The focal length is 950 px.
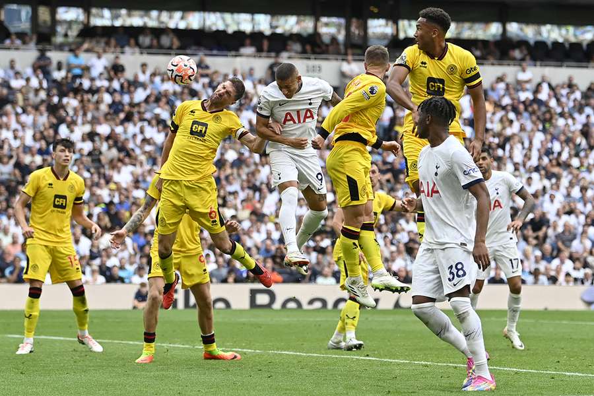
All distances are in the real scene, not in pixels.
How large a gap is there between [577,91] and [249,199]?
15.0m

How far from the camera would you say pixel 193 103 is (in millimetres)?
11930

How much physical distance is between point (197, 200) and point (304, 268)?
1.52m

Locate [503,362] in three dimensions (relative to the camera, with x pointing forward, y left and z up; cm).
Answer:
(1167, -252, -201)

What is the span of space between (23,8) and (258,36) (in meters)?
8.91

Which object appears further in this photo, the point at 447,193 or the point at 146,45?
the point at 146,45

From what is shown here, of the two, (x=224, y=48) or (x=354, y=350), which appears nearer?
(x=354, y=350)

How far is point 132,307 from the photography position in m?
24.1

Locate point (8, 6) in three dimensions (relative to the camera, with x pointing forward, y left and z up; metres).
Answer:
(35.50, 10.74, 7.11)

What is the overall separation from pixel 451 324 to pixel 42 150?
2028cm

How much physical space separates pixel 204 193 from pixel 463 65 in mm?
3443

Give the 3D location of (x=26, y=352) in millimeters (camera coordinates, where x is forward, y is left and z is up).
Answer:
(12734, 3616, -2057)

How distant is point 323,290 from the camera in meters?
25.2

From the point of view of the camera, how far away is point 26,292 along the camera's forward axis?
2341 cm

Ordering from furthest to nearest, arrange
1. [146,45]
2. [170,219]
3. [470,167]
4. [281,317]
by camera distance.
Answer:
[146,45] > [281,317] > [170,219] > [470,167]

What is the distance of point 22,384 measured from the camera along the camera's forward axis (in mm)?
9289

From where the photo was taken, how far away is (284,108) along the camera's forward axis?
11805 mm

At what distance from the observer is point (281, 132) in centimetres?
1174

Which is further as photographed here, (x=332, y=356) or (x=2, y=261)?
(x=2, y=261)

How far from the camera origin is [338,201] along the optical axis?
11.8m

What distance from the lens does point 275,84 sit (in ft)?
38.5

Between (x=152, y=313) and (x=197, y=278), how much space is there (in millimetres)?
704

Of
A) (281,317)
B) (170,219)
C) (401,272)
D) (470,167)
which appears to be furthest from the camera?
(401,272)
